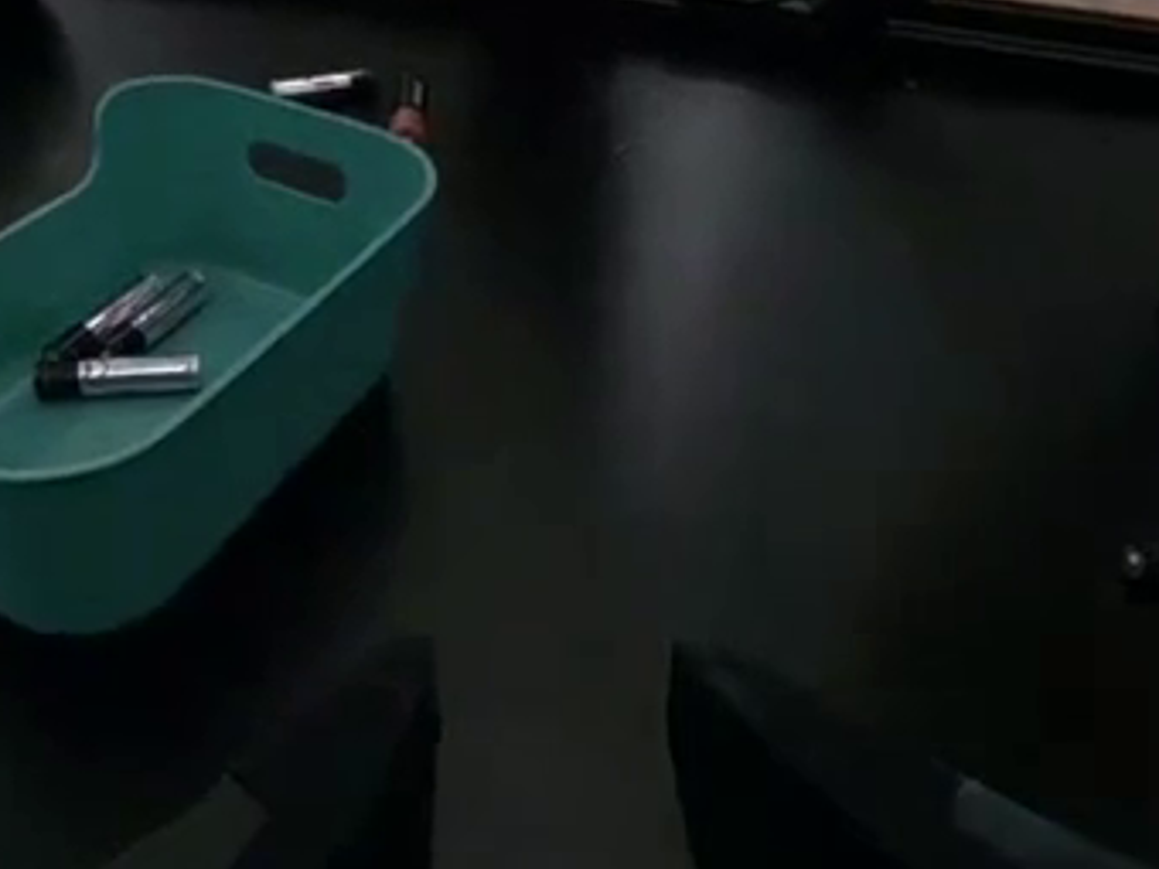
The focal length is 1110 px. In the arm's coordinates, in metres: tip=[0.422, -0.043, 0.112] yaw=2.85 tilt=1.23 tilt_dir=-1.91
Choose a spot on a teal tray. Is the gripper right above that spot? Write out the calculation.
Teal tray: pixel (86, 349)
Spot straight below the gripper: below the picture
Error right in the picture ≈ -0.098 m
Error up in the picture ≈ 0.180 m
Picture right, in the arm's axes = (cos(yaw), sin(yaw)) = (cos(2.85), sin(2.85)) = (-0.958, 0.287)
Picture up, in the arm's axes = (-sin(yaw), cos(yaw)) = (-0.287, -0.958)
Move = error right * picture right + error up * picture up = -0.098 * (-0.958, 0.287) + 0.180 * (-0.287, -0.958) = (0.042, -0.201) m
Target = tip + move = (0.422, -0.043) + (0.042, -0.201) = (0.464, -0.244) m
Length of the move = sqrt(0.042^2 + (-0.201)^2) = 0.205 m
Lined up (within 0.02 m)? 0.205 >= 0.02, so no
